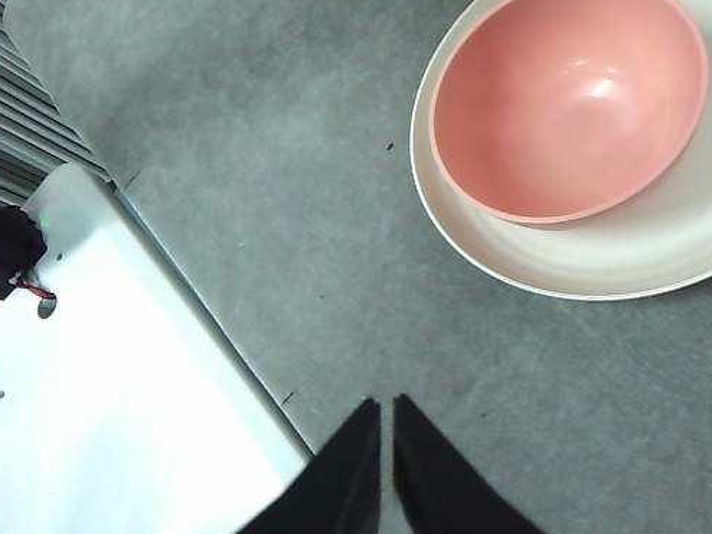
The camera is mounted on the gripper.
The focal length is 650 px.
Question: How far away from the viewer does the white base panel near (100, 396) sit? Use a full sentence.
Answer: The estimated depth of the white base panel near (100, 396) from the camera is 17.2 in.

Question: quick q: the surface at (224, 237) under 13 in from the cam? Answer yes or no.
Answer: No

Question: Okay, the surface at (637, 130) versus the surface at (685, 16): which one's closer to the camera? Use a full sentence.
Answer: Comparing how far the surface at (637, 130) and the surface at (685, 16) are from the camera, the nearer is the surface at (685, 16).

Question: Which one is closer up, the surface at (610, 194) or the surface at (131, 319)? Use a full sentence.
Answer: Between the surface at (610, 194) and the surface at (131, 319), the one more in the foreground is the surface at (610, 194).

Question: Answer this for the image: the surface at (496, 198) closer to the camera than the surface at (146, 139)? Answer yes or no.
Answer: Yes

